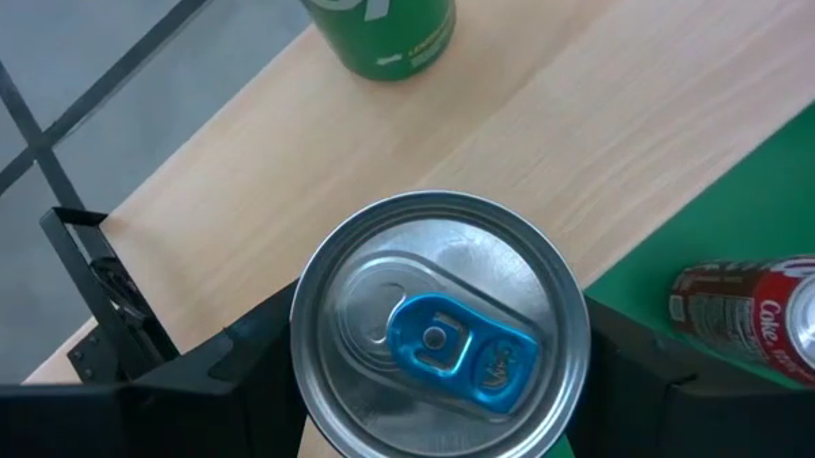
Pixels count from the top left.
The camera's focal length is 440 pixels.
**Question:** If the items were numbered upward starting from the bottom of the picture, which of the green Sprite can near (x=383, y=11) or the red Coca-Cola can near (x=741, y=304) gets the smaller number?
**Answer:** the red Coca-Cola can

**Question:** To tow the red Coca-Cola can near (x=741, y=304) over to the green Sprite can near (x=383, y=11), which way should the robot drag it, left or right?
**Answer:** left

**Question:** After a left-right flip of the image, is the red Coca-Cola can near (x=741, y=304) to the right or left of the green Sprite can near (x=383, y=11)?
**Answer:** left

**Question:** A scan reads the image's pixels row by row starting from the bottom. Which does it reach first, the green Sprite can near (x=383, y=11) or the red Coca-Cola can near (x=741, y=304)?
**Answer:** the red Coca-Cola can

